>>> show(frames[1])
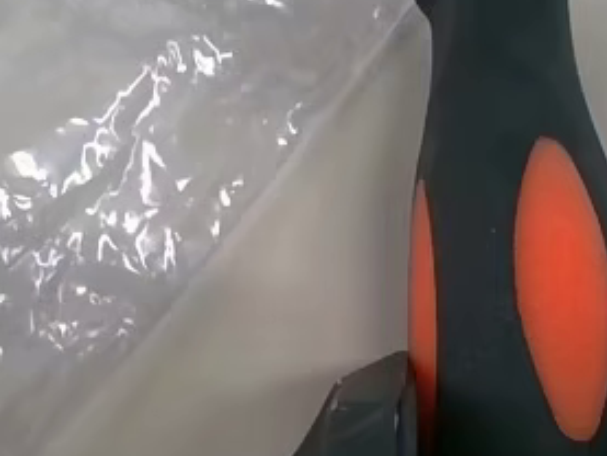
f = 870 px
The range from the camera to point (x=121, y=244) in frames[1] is 104 mm.
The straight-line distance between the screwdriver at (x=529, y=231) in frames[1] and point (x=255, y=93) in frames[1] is 48 mm.
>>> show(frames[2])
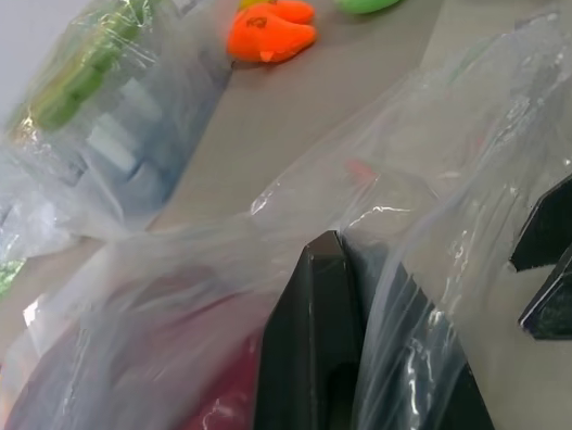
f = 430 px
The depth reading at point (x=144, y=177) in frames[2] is 379 mm.
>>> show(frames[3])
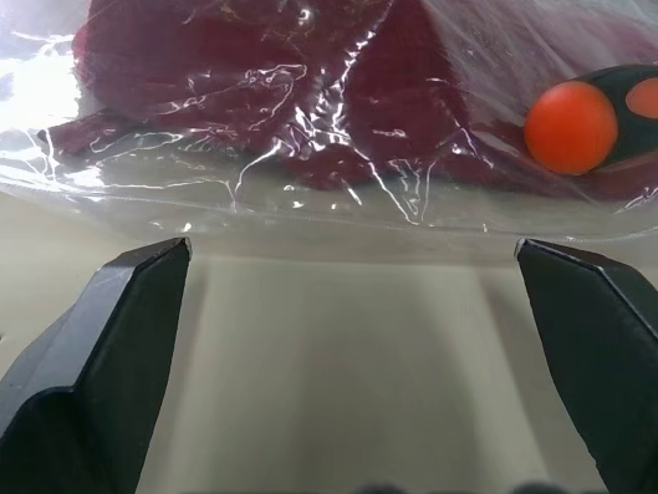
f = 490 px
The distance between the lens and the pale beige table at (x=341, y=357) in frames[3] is 109 mm.
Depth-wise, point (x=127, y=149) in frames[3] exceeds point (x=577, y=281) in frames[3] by 34 mm.
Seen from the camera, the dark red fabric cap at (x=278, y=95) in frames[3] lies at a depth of 112 mm.
